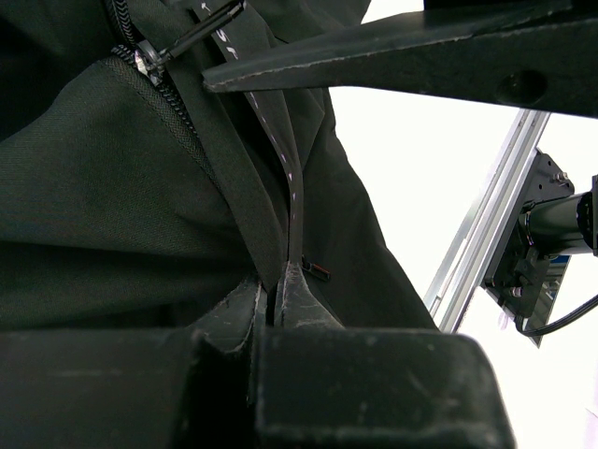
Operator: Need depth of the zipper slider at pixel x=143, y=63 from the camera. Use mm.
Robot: About 107 mm.
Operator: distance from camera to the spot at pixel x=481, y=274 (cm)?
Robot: It's about 37.7 cm away.
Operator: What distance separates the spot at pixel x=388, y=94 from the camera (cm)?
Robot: About 36.1 cm from the camera.
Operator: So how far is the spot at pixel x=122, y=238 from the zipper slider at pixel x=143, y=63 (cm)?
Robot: 5.5 cm
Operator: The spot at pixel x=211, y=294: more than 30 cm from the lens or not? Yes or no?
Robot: no
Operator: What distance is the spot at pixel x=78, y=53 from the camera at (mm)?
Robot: Somewhere near 132 mm.
